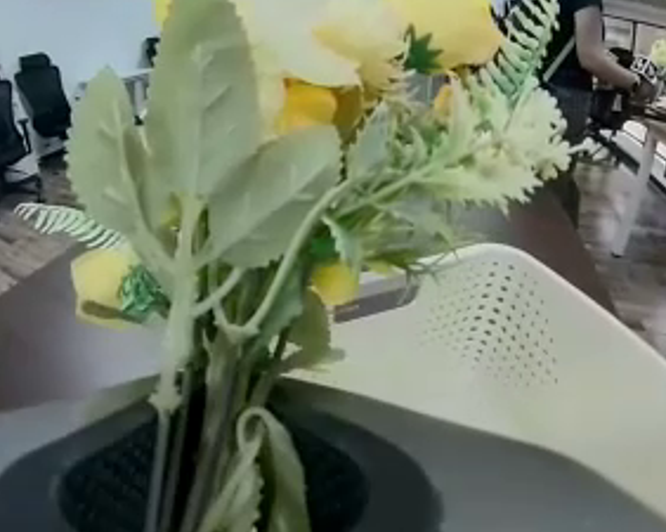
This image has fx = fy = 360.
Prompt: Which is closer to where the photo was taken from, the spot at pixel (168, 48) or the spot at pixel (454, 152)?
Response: The spot at pixel (168, 48)

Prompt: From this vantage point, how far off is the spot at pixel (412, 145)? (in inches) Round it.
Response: Approx. 4 in

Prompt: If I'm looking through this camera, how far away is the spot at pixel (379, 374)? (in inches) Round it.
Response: Approx. 12 in

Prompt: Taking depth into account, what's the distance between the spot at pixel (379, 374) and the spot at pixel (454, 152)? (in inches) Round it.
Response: Approx. 10 in

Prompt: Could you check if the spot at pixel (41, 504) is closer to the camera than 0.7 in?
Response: No

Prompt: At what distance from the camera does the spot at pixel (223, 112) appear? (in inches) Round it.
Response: Approx. 3 in

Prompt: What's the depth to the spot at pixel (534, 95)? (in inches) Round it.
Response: Approx. 4 in

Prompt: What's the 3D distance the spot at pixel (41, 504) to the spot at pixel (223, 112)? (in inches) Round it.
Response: Approx. 3 in

